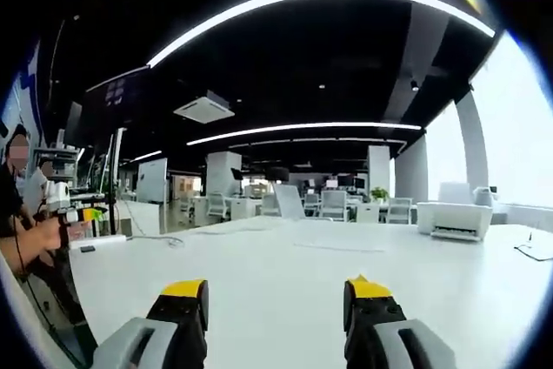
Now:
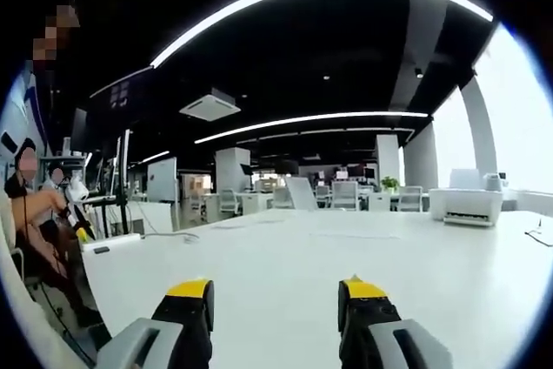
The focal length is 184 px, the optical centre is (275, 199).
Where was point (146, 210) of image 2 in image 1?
[134, 210]
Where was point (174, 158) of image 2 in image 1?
[165, 159]
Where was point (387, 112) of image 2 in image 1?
[380, 123]
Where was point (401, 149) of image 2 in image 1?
[392, 160]
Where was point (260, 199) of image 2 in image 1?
[249, 205]
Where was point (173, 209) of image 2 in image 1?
[161, 210]
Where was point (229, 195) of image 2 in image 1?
[218, 199]
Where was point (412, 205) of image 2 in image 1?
[401, 217]
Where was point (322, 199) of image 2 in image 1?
[310, 207]
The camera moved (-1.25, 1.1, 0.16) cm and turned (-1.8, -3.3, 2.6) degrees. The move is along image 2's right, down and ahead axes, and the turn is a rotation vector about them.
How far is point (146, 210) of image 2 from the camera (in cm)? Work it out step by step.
Match in image 1: (134, 210)
Lens distortion: too large to triangulate
Depth ≈ 165.6 cm
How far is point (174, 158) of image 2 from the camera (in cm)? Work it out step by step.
Match in image 1: (165, 159)
Lens distortion: too large to triangulate
Depth ≈ 217.2 cm
